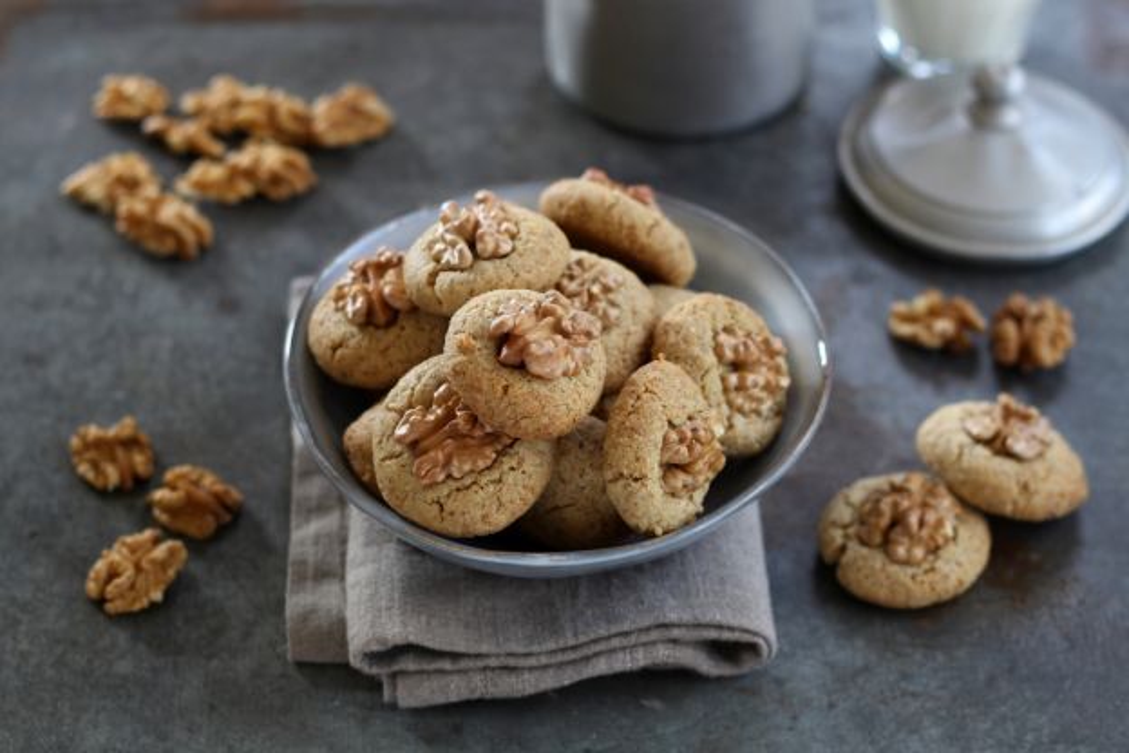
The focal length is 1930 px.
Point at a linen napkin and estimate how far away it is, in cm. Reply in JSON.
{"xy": [511, 614], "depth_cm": 61.0}
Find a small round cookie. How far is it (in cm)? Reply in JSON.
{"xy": [451, 458], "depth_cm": 57.0}
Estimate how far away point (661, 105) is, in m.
0.841
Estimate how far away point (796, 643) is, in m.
0.631
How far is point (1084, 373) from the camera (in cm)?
73.2
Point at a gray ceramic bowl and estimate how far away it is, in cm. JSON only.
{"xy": [730, 487], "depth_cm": 61.9}
